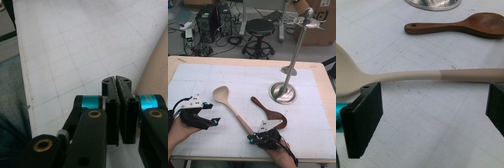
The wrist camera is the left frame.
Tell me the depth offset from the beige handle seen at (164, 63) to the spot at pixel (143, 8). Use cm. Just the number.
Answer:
7.4
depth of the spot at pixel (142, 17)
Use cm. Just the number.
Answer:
16.1
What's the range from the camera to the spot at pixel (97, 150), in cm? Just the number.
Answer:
4.7
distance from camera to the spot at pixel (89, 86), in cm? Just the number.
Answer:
13.1
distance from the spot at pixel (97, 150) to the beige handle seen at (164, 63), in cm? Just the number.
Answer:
7.6
